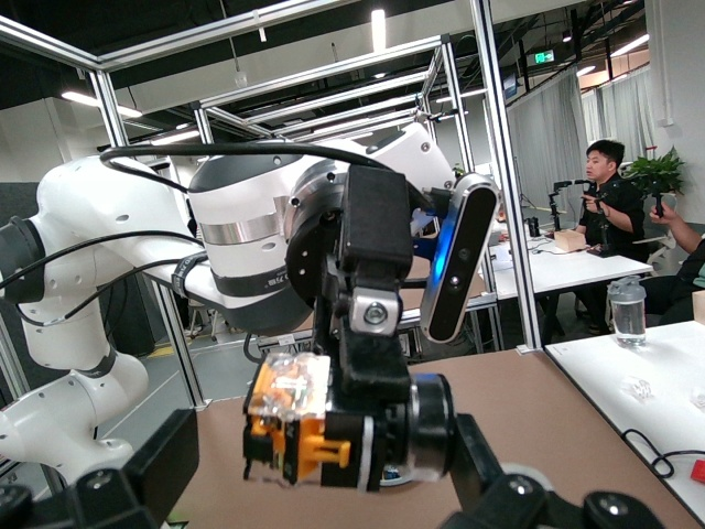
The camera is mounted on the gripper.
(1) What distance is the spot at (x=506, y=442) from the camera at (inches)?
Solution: 37 in
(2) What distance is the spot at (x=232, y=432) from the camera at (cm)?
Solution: 127 cm
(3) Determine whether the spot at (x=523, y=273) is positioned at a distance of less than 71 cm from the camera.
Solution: No
